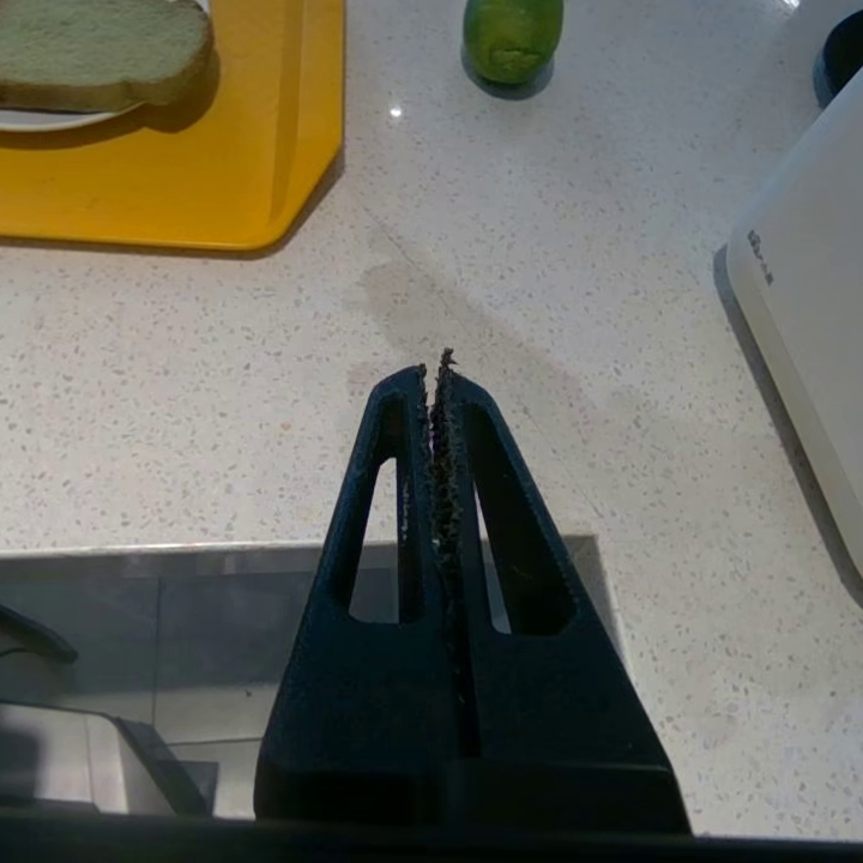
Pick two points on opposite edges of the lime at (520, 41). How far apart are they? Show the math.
Actual size ~ 5.7 cm
Edges: (464, 41), (557, 41)
Size in the image = 557 - 464 = 93 px
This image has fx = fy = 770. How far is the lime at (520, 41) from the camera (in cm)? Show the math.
Distance = focal length * actual size / size in the image = 770 * 5.7 / 93 = 47.2 cm
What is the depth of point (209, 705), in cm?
111.7
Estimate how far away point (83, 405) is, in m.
0.37
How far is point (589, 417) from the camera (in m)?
0.40
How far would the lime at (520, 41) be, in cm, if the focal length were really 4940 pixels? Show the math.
Distance = focal length * actual size / size in the image = 4940 * 5.7 / 93 = 302.8 cm
